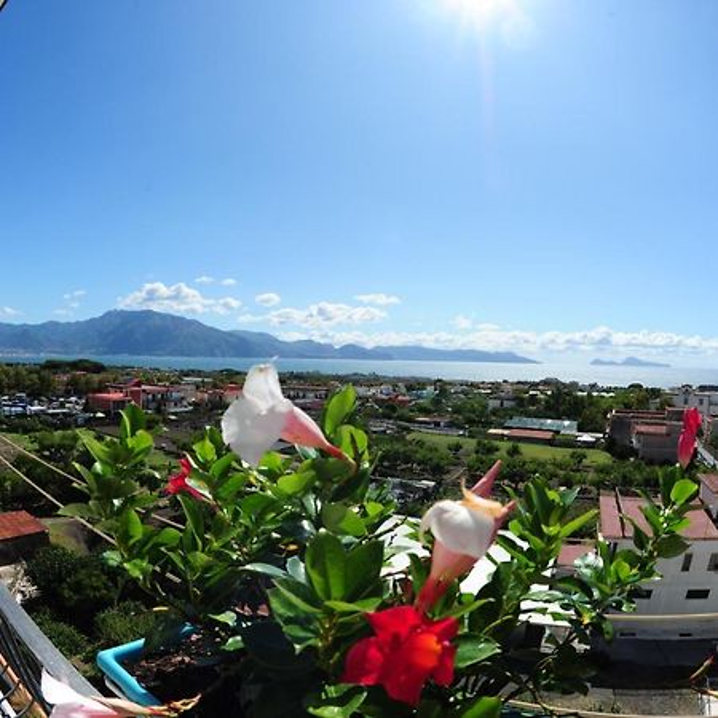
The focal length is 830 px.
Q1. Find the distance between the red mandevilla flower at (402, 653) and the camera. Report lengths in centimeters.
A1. about 45.5 cm

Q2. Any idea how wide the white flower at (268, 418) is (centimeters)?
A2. about 5.7 cm

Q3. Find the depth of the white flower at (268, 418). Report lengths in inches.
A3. about 20.8 in

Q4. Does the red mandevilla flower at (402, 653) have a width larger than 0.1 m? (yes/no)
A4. no

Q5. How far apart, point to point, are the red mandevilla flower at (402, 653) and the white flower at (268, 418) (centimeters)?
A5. about 16.6 cm

